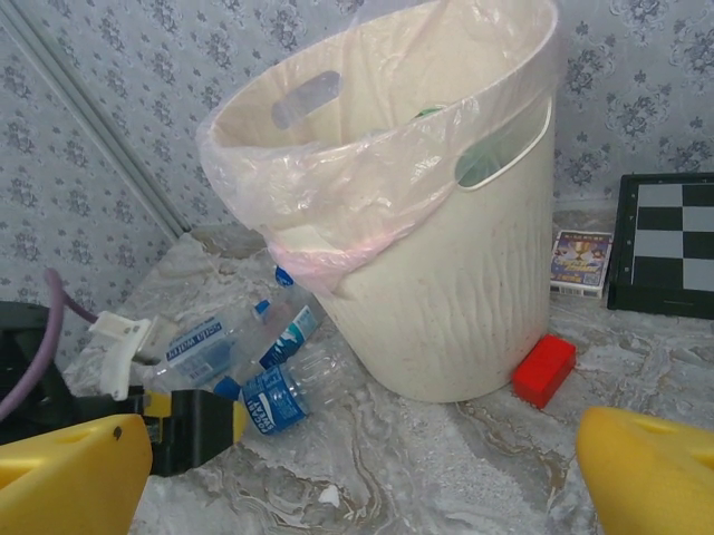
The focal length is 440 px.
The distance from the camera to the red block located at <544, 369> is 39.2 centimeters.
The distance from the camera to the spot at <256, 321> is 55.2 centimeters.
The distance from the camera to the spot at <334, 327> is 56.0 centimeters.
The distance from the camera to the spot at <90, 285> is 78.5 centimeters.
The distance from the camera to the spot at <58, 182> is 73.6 centimeters.
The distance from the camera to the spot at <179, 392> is 34.4 centimeters.
